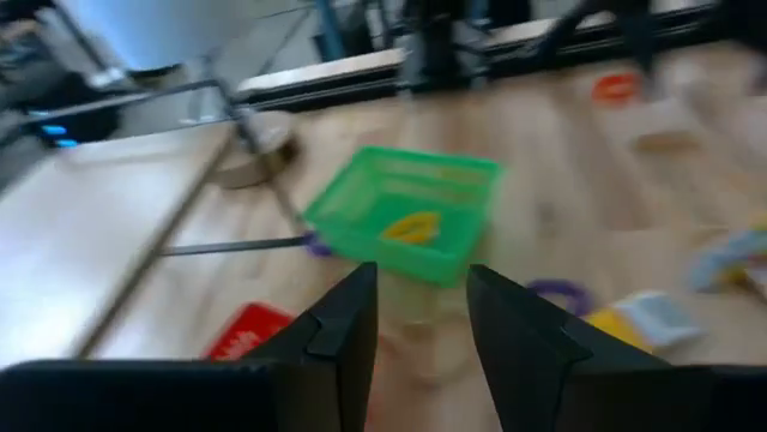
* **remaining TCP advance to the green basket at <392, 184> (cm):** 30.2
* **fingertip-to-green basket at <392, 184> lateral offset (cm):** left 0.5
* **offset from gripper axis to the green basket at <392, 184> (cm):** left 0.5 and down 5.0
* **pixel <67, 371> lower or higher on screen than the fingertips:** lower
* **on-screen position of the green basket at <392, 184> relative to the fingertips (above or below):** above
